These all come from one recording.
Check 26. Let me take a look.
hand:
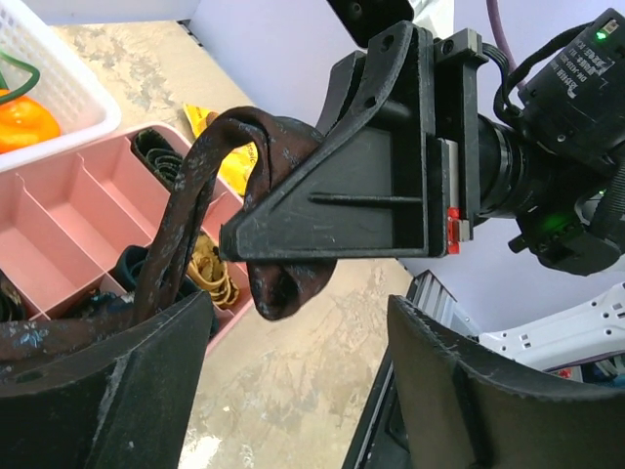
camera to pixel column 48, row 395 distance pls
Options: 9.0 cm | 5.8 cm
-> 5.8 cm
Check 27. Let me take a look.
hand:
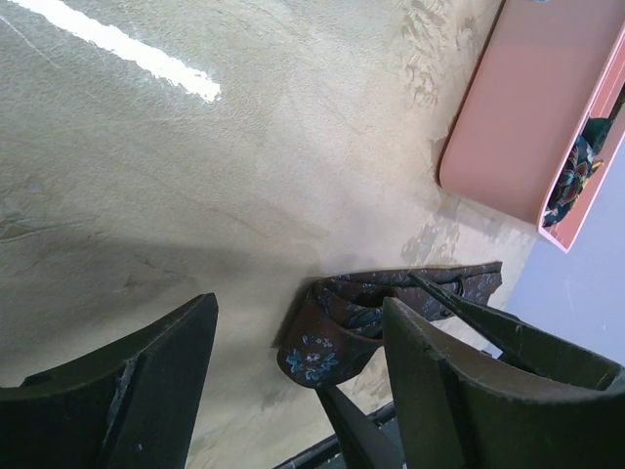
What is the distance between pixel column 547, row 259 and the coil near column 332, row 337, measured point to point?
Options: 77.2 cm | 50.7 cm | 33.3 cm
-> 77.2 cm
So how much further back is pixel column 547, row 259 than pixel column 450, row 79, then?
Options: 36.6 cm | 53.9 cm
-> 53.9 cm
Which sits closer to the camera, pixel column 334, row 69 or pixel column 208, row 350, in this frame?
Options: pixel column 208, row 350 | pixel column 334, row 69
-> pixel column 208, row 350
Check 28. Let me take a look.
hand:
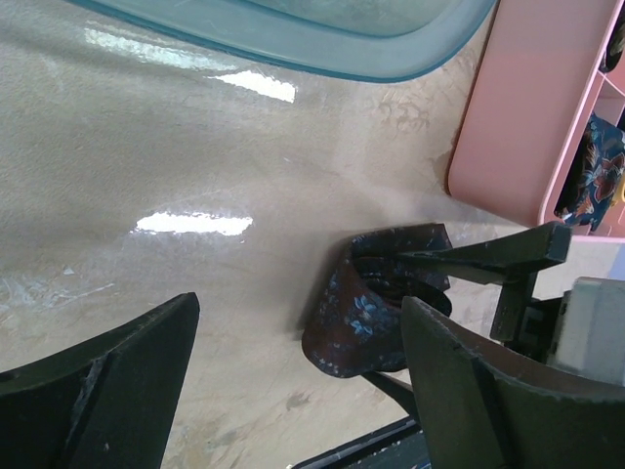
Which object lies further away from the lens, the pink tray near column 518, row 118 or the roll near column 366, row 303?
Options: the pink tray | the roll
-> the pink tray
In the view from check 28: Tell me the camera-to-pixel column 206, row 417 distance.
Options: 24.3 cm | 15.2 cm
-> 24.3 cm
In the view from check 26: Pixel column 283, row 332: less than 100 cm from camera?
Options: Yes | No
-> Yes
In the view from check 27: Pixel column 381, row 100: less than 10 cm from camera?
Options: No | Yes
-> No
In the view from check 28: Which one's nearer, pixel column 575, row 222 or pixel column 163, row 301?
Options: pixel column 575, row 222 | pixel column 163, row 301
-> pixel column 163, row 301
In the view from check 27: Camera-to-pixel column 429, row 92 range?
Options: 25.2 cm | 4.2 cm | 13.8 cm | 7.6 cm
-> 25.2 cm
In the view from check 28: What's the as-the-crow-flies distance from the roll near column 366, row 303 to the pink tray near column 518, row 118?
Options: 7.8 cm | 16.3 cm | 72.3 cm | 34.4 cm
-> 16.3 cm
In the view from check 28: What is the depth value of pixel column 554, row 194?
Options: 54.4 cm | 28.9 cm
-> 28.9 cm
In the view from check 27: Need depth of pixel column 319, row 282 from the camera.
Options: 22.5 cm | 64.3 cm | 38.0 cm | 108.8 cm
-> 22.5 cm
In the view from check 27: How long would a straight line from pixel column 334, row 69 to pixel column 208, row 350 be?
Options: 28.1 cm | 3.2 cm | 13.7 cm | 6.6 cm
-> 13.7 cm
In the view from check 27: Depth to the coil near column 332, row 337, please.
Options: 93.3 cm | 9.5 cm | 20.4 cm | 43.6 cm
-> 20.4 cm
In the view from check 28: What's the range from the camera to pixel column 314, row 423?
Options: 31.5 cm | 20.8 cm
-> 31.5 cm
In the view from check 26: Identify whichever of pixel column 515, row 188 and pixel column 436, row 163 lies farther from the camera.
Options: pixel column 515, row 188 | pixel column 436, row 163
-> pixel column 515, row 188
